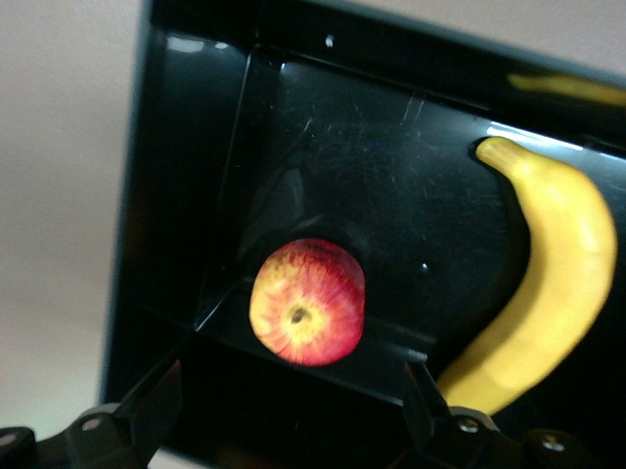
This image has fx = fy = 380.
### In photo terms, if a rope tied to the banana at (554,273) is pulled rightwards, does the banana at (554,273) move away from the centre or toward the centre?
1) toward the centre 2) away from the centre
2

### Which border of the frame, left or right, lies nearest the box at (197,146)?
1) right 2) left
2

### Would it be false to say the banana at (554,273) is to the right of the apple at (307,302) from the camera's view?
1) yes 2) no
2

